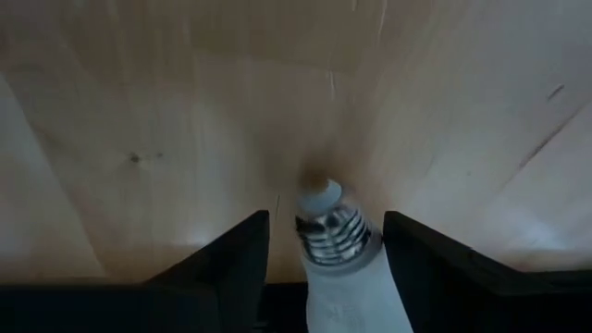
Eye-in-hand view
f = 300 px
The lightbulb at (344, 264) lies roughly 16 millimeters from the fingertips.
